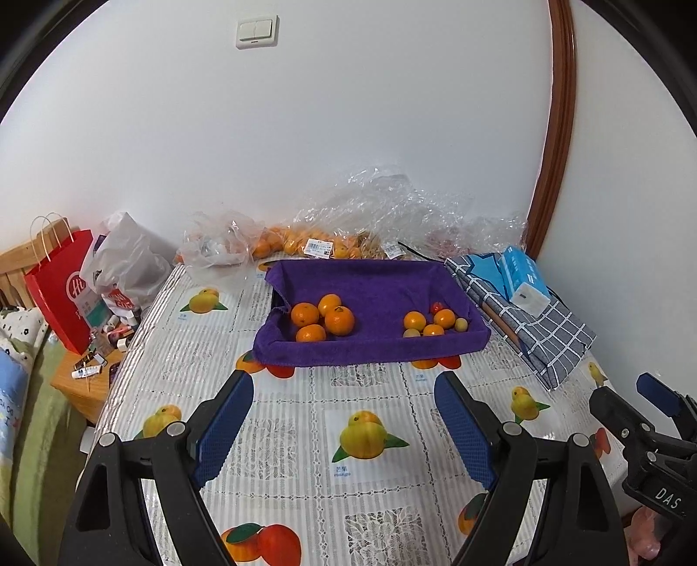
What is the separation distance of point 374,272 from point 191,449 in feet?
1.566

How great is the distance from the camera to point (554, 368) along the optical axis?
12.63 inches

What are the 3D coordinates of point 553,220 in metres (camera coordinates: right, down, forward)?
(0.627, -0.246, 0.590)

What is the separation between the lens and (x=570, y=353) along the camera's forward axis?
1.200ft

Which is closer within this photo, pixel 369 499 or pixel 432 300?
pixel 369 499

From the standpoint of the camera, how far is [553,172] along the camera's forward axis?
1.729 ft

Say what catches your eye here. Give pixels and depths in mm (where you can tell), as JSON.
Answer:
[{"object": "tray", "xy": [374, 349], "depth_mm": 350}, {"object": "tablecloth", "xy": [304, 392], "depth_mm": 319}, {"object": "red paper bag", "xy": [59, 287]}, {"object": "clear bag", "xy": [304, 244]}]

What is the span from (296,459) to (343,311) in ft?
0.700

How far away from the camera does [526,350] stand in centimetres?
36.5

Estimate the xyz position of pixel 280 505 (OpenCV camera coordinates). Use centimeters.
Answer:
(-6.3, 20.2, 20.4)

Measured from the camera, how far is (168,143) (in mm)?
449

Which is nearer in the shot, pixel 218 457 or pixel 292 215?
pixel 218 457

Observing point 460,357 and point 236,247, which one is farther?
point 236,247

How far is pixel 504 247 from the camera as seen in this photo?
2.015 ft

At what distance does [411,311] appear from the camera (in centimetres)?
45.1

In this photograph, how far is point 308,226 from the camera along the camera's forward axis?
0.581m

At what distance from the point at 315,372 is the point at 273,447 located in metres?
0.120

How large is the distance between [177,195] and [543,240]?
40.85 inches
